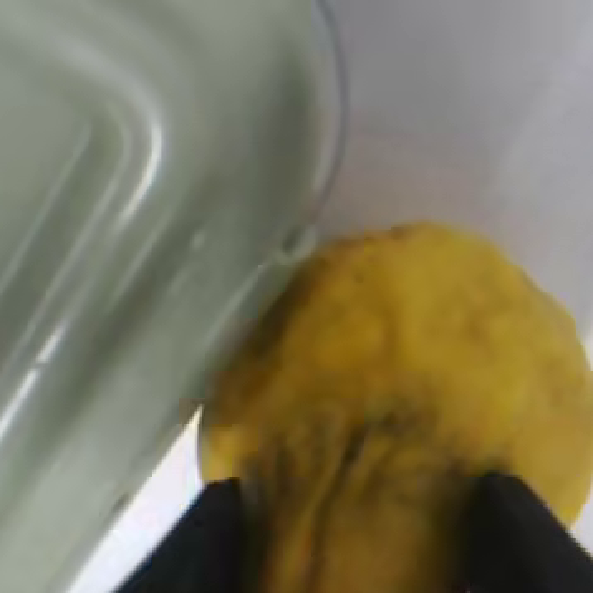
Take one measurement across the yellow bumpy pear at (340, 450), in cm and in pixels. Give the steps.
True size ≈ 4.5 cm
Endpoints: (235, 354), (463, 563)
Size in the image = √((463 − 235)² + (563 − 354)²) = 309 px
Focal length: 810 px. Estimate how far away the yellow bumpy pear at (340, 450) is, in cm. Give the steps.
Depth = focal length × true size / size in the image = 810 × 4.5 / 309 = 11.8 cm
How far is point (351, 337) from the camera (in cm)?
11.4
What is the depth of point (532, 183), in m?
0.159
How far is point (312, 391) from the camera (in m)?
0.112
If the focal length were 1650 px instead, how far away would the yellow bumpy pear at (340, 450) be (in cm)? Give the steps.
Depth = focal length × true size / size in the image = 1650 × 4.5 / 309 = 24.0 cm
